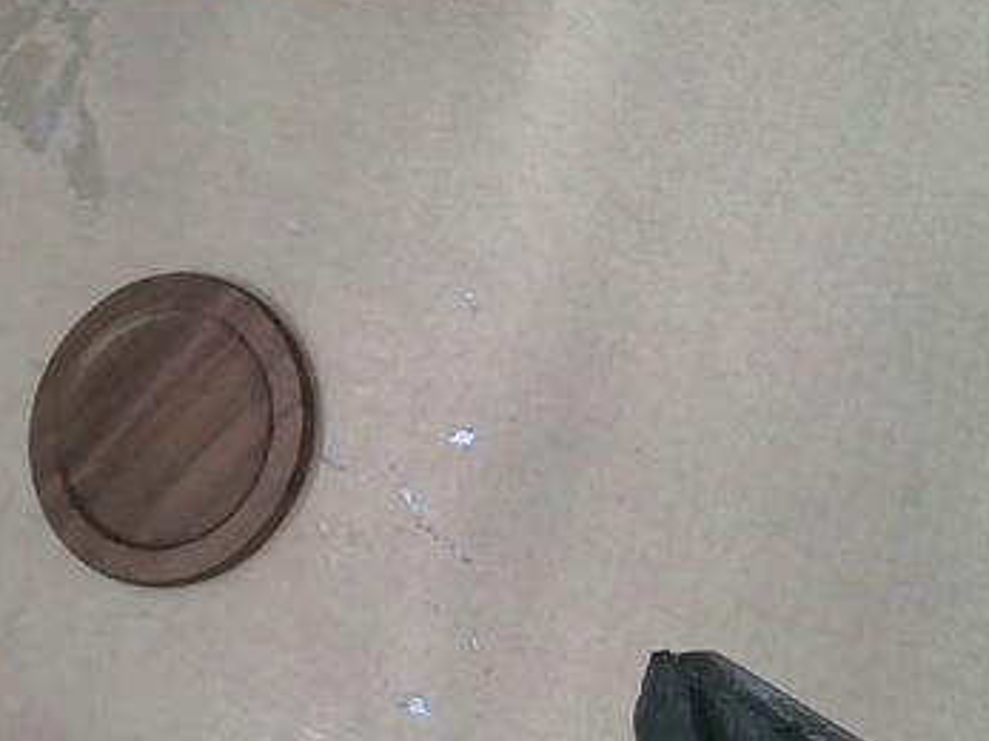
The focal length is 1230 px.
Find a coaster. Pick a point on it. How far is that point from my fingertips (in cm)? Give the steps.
Where the fingertips would meet: pixel (315, 687), depth ≈ 14.8 cm
Coaster: pixel (172, 397), depth ≈ 34.9 cm
Forward = object depth - fingertip depth = 34.9 - 14.8 = 20.1 cm
Right of the fingertips ≈ -5.1 cm
Down from the fingertips ≈ -4.8 cm
Distance = sqrt(forward^2 + right^2 + down^2) = sqrt(20.1^2 + (-5.1)^2 + (-4.8)^2) = 21.3 cm
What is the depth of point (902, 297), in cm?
29.4
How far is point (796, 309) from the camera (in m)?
0.302
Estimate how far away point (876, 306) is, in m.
0.296
